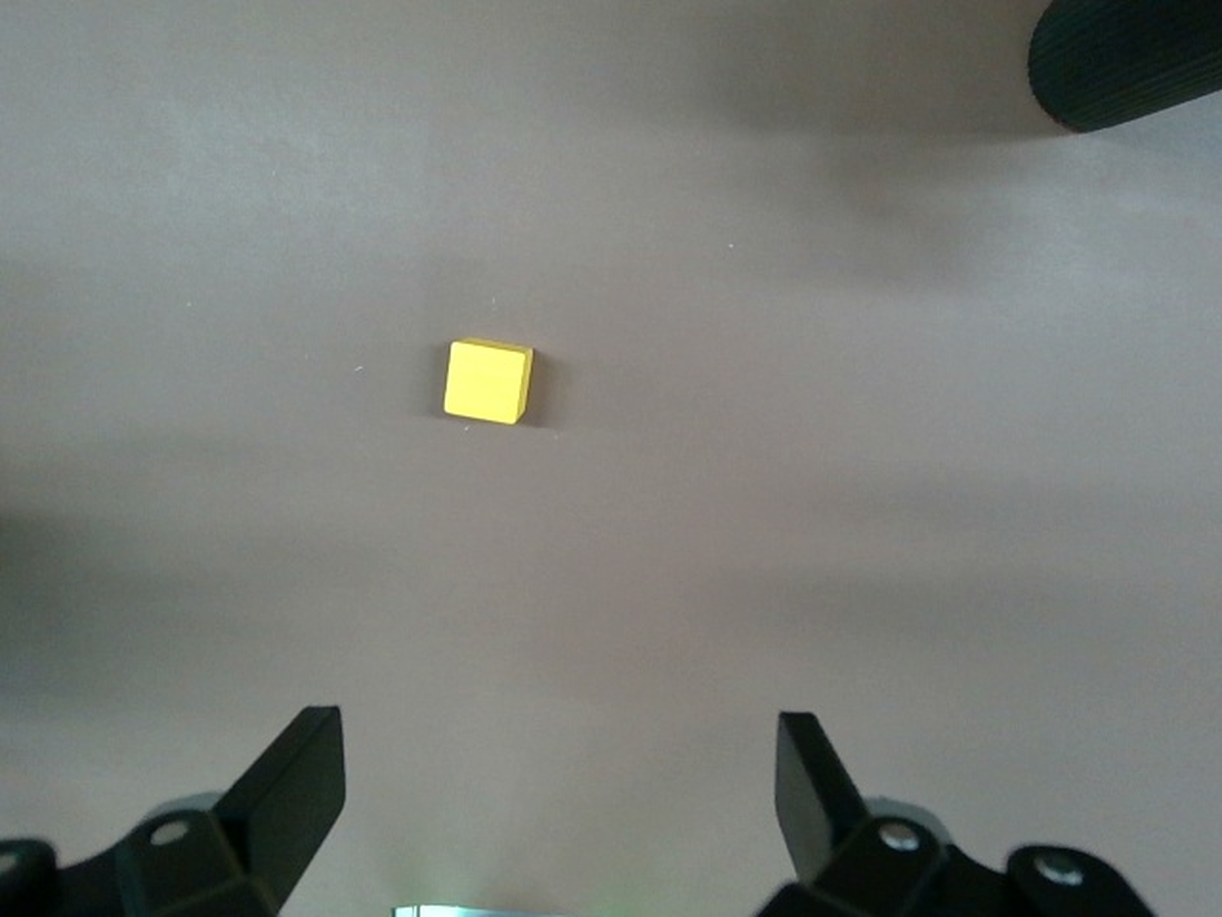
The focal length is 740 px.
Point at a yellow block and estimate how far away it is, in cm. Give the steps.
Pixel: (489, 379)
Edges: (448, 376), (527, 386)
Span in the image = √((527 - 448)² + (386 - 376)²) = 80 px
Actual span ≈ 5.4 cm
Depth = focal length × actual span / span in the image = 740 × 5.4 / 80 = 50.0 cm
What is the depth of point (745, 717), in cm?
60.4
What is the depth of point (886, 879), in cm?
9.6
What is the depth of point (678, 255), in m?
0.524
